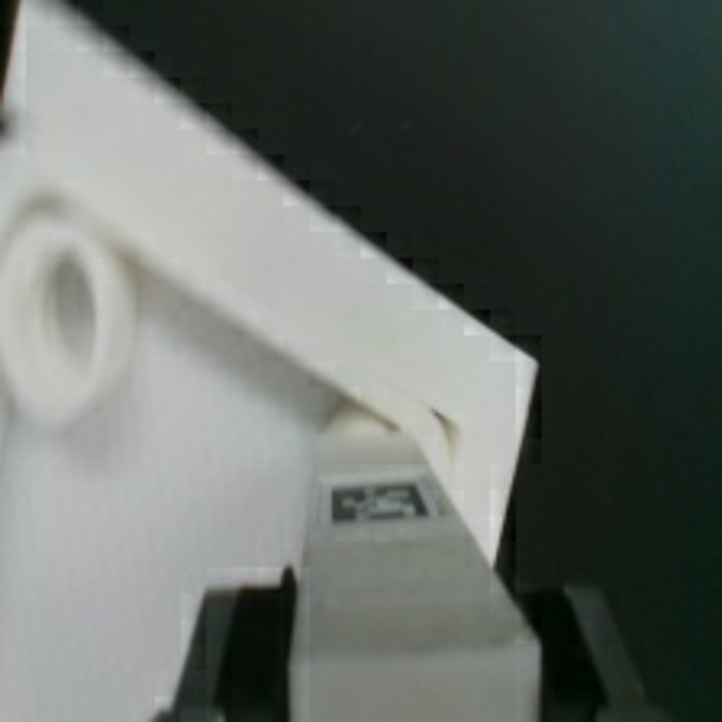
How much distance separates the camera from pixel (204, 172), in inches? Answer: 6.2 in
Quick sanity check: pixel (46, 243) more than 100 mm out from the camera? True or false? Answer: true
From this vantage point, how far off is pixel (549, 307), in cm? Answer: 20.0 cm
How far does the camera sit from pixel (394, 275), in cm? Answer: 16.6 cm
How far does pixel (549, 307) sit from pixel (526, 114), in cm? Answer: 4.3 cm
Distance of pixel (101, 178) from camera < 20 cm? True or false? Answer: true
